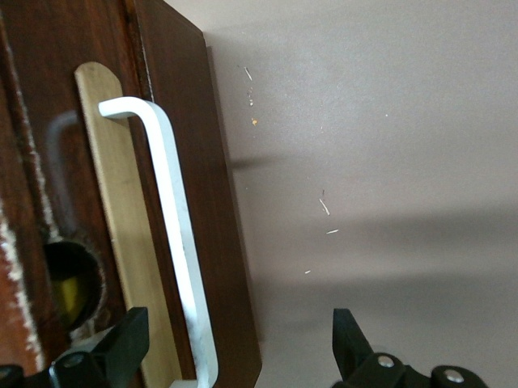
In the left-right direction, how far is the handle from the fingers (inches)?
2.2 inches left.

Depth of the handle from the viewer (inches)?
5.9 inches.

